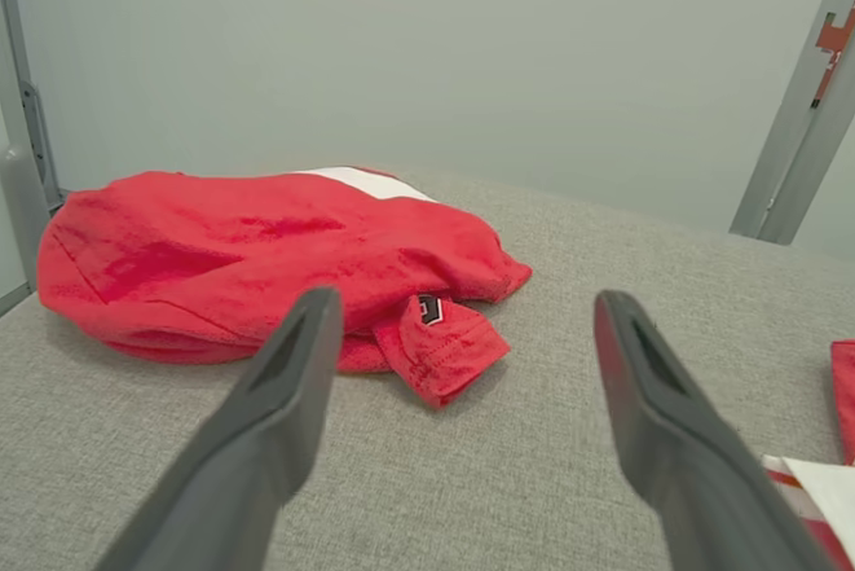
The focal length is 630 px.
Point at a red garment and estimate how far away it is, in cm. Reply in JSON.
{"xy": [185, 255], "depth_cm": 28.5}
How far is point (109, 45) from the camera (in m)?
0.810
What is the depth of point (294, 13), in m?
0.743
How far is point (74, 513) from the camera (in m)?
0.212
